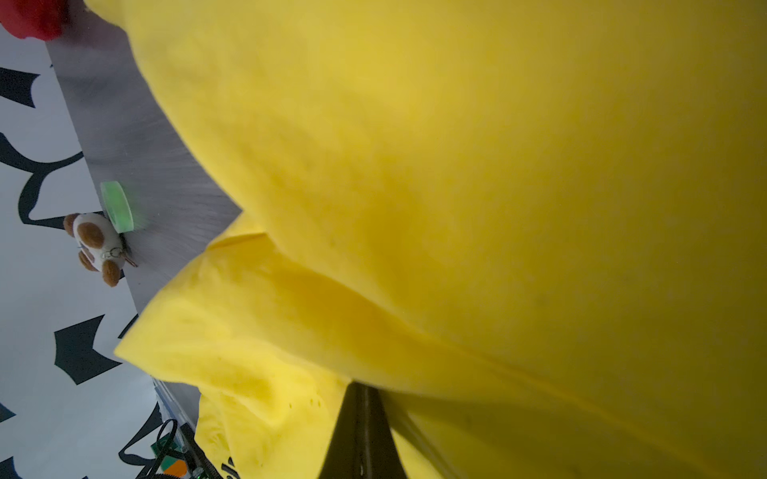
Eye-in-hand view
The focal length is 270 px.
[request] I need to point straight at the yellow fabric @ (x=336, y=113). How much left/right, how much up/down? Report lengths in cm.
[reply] left: 0.5, up: 8.5
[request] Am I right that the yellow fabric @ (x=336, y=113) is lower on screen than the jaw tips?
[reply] no
